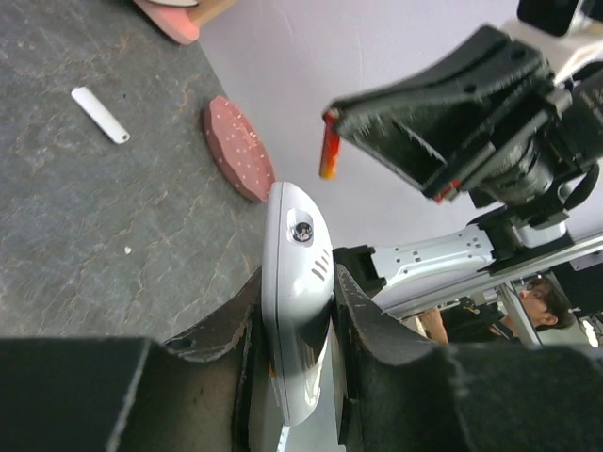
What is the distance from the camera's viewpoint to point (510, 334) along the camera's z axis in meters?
1.458

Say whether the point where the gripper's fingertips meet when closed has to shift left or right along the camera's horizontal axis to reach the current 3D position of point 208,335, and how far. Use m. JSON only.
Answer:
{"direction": "left", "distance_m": 0.019}

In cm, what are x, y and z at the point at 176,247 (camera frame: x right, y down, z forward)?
(-13.8, 2.2, 39.0)

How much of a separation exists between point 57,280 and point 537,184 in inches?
14.31

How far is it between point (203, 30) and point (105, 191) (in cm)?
52.1

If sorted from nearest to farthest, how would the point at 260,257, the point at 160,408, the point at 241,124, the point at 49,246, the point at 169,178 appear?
the point at 160,408 < the point at 49,246 < the point at 169,178 < the point at 260,257 < the point at 241,124

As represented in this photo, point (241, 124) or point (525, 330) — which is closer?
point (241, 124)

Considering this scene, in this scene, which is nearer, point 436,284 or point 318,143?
point 318,143

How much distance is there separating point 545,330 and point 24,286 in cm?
178.3

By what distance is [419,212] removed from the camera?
798 mm

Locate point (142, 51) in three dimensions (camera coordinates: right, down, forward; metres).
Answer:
(-0.221, -0.235, 0.490)

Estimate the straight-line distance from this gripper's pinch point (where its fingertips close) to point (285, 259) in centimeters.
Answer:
5.5

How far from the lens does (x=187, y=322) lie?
357mm

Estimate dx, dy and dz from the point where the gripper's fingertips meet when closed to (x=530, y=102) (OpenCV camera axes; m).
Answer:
(0.134, -0.093, 0.067)

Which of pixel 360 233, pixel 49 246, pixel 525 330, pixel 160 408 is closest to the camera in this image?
pixel 160 408

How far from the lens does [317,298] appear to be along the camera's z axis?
0.319 feet

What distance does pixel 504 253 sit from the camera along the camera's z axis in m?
0.542

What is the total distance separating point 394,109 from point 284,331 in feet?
0.494

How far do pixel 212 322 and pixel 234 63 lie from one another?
73.9 centimetres

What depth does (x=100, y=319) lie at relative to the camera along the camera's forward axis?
0.273 meters

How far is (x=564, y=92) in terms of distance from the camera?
8.03 inches

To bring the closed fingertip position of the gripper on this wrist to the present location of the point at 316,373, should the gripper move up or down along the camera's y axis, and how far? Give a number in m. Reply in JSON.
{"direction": "down", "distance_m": 0.027}

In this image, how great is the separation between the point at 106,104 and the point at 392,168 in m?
0.314

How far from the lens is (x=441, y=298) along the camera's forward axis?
834 millimetres

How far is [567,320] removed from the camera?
147.5cm

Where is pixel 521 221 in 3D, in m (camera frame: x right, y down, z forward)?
(0.204, -0.005, 0.349)

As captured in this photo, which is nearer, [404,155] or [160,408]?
[160,408]
